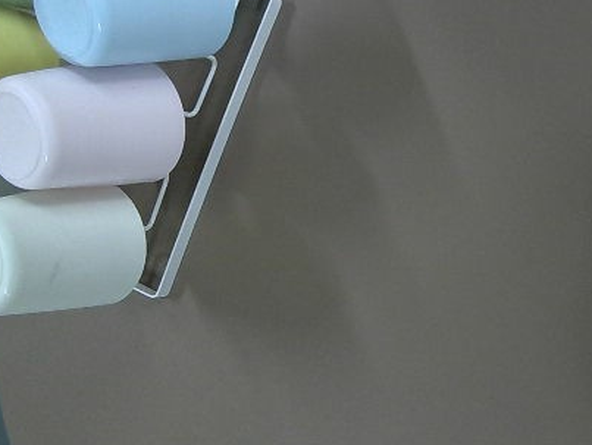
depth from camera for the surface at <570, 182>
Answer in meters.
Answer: 0.393
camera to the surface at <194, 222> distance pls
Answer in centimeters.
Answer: 49.0
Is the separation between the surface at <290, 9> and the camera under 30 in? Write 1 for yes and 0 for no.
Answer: 1
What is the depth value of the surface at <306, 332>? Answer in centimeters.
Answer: 45.4
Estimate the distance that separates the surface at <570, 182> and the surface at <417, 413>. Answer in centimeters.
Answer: 17.0
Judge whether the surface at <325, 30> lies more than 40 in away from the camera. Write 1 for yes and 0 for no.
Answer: 0
